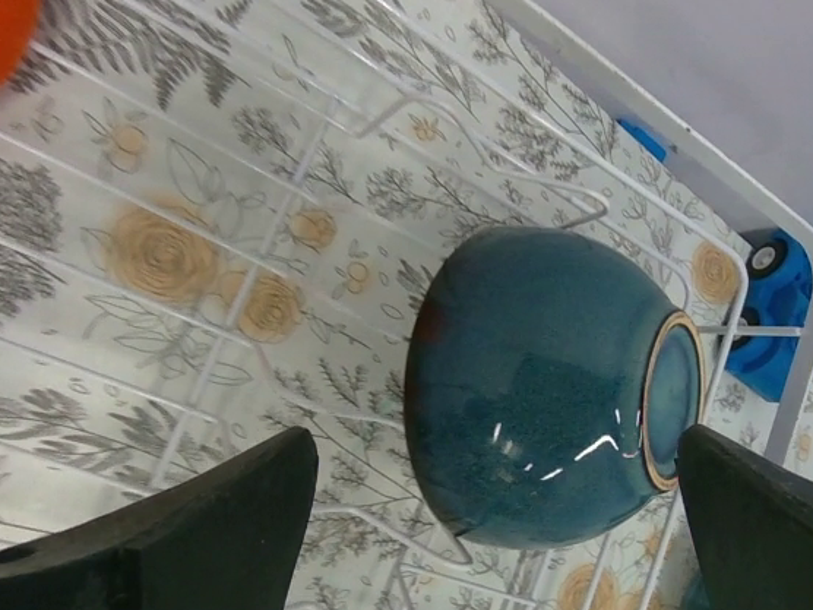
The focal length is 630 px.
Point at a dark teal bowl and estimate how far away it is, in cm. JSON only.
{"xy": [554, 372], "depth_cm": 18.6}
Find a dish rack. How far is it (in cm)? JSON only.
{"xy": [353, 101], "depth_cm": 27.3}
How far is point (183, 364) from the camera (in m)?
0.244
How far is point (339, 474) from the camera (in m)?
0.274
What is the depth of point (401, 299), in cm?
28.5
